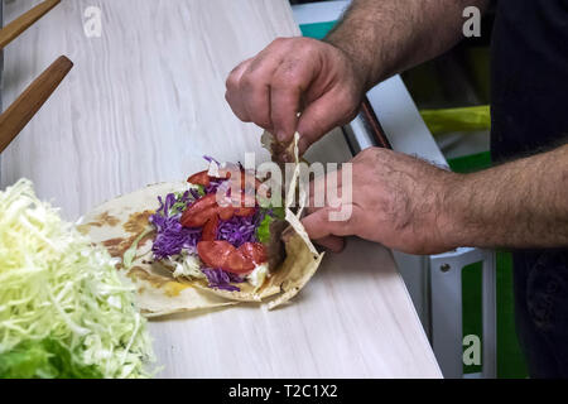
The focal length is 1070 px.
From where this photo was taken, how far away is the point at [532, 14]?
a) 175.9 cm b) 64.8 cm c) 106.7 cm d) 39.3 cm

c

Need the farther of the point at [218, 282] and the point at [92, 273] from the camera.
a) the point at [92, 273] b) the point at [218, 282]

b

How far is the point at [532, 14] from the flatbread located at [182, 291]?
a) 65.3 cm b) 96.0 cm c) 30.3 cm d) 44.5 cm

d

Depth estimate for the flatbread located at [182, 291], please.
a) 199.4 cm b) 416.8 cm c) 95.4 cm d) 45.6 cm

c

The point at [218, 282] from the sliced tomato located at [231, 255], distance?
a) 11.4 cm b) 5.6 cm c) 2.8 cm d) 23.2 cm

c

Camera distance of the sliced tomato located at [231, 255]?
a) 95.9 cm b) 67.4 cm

a

